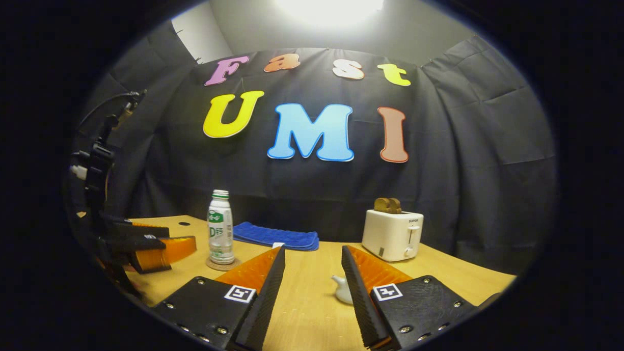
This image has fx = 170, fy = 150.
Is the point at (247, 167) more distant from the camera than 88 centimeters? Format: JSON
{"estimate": false}
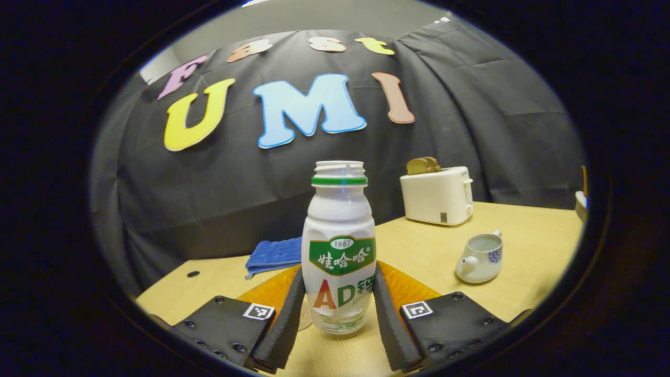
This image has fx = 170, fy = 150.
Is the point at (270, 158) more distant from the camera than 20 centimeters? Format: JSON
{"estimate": true}
